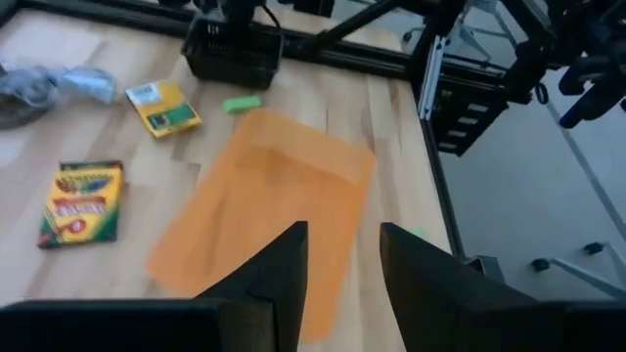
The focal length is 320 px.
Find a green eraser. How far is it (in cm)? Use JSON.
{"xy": [238, 104], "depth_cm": 50.9}
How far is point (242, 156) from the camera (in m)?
0.463
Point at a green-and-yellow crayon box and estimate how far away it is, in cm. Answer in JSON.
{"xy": [81, 211], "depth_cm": 36.0}
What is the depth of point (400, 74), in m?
0.645
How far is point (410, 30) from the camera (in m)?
0.705
